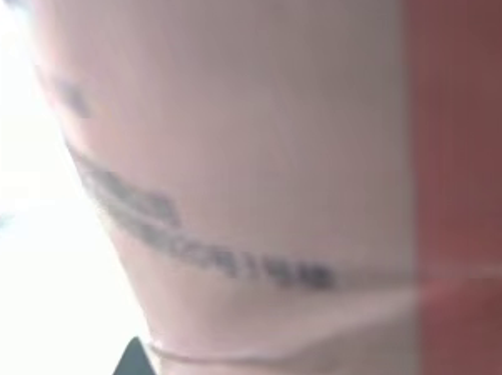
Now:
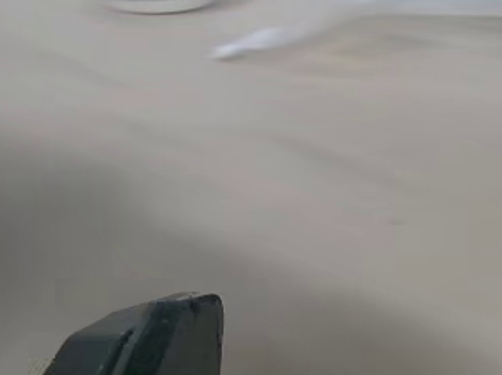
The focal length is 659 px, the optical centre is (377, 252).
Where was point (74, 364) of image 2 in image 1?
on the gripper
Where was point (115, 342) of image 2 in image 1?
on the gripper
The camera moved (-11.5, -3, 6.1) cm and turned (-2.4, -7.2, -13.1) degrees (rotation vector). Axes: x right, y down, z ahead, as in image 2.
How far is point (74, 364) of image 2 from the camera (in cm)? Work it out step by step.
In image 1: it moves with the camera, so can't triangulate
Estimated depth: about 6.9 cm
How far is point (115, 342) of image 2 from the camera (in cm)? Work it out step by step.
In image 1: it moves with the camera, so can't triangulate
Estimated depth: about 7.2 cm
